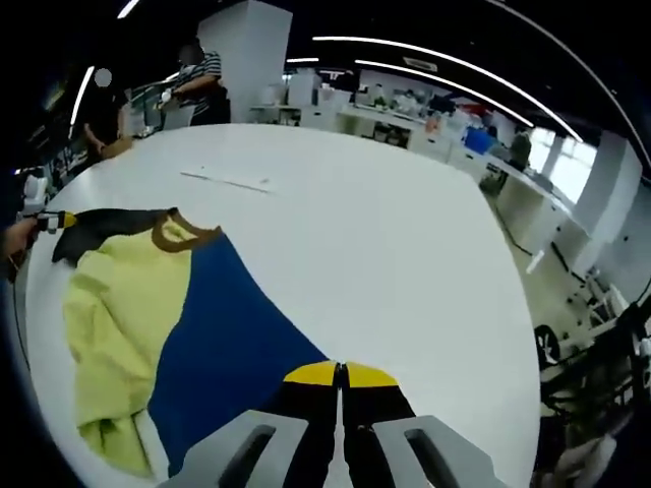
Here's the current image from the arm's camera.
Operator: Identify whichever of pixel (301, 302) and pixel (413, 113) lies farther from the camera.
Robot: Pixel (413, 113).
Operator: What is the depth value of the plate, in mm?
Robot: No plate in view, so I can't say.
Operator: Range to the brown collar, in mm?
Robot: 226 millimeters.
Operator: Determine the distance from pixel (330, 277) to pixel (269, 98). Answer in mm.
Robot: 2702 millimeters.
